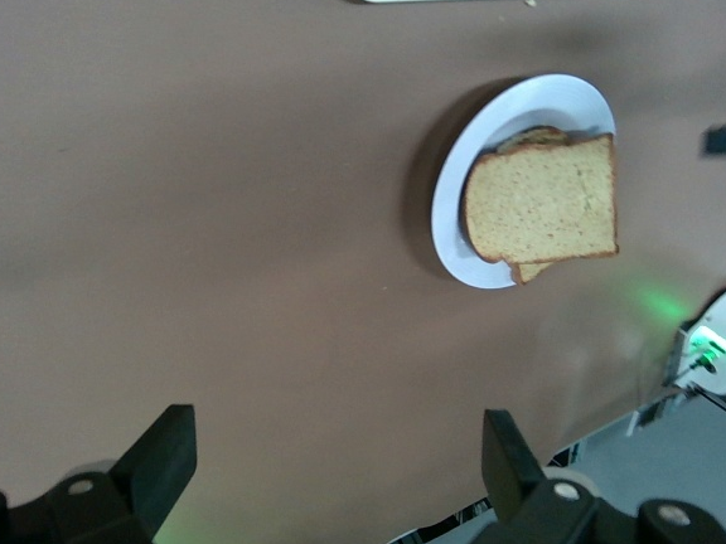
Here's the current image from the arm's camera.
lateral offset of the plate at [451, 209] from the gripper fingers? 8.4cm right, approximately.
What is the slice at [543, 202]'s position relative to the fingertips, in the tool frame? 16.9cm right, 8.2cm up and 29.4cm forward to reach the slice at [543, 202].
Going 70cm along the direction the fingers point: short of the plate at [451, 209] still? no
